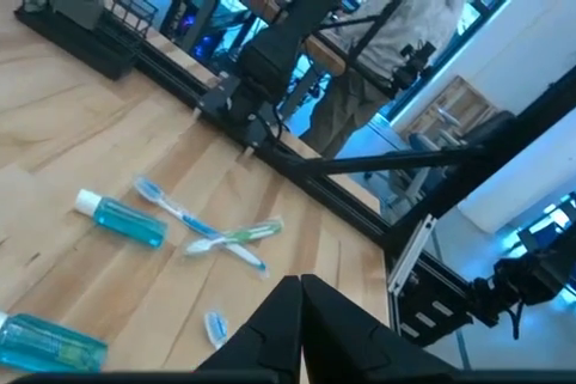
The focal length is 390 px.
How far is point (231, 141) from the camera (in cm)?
65.2
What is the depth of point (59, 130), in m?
0.433
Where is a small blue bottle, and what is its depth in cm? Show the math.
Position in the image: (112, 214)
Opposite edges: (77, 199), (164, 236)
Apparent size = sqrt((164 - 77)**2 + (236 - 199)**2) = 95 px
True size ~ 8.8 cm
Depth = focal length * true size / apparent size = 390 * 8.8 / 95 = 36.1 cm
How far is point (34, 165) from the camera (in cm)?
38.2
